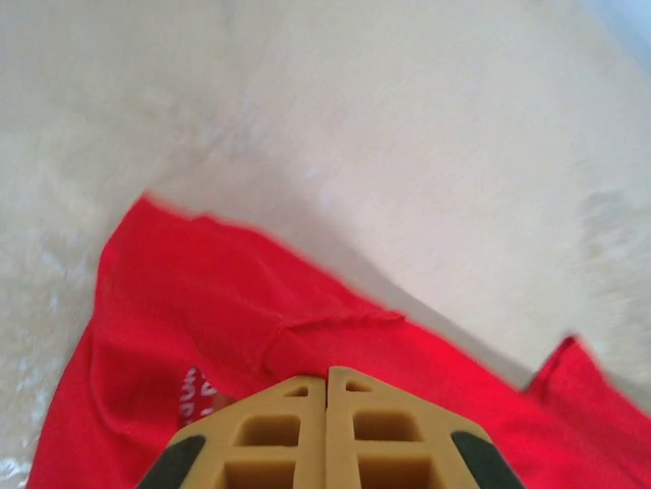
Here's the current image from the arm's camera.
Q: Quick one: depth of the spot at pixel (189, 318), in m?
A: ~0.16 m
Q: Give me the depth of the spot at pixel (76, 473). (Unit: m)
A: ~0.16 m
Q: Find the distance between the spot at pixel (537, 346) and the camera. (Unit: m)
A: ~0.28 m
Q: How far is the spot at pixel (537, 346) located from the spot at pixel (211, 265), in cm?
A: ~24 cm
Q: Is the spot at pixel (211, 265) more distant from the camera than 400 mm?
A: no
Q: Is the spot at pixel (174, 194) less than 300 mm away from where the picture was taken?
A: yes
